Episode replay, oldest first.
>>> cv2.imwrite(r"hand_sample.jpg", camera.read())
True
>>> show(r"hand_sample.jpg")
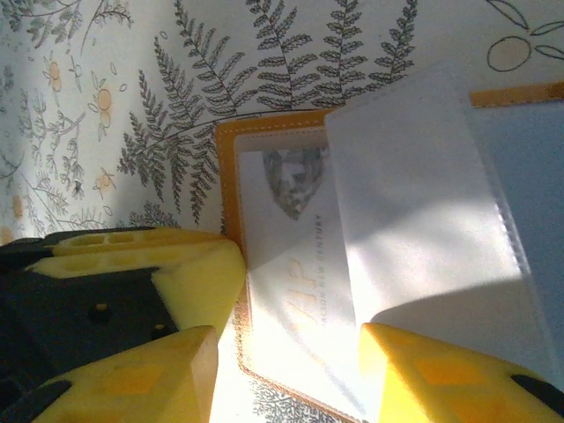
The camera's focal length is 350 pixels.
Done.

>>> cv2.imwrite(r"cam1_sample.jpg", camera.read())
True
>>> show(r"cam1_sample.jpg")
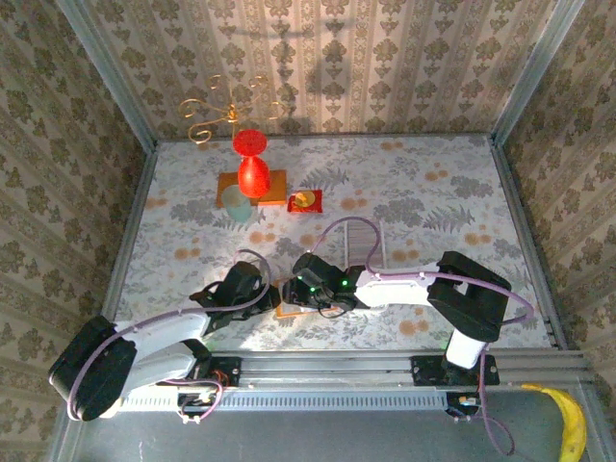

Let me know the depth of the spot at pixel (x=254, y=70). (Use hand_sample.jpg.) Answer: The spot at pixel (x=254, y=70) sits about 12.2 centimetres away.
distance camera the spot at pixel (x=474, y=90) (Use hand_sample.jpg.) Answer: Roughly 8.5 centimetres.
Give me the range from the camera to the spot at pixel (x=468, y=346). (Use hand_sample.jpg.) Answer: Roughly 8.2 centimetres.
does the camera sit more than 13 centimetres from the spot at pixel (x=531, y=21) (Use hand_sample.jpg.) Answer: no
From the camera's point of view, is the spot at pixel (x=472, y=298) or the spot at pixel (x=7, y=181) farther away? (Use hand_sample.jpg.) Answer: the spot at pixel (x=7, y=181)
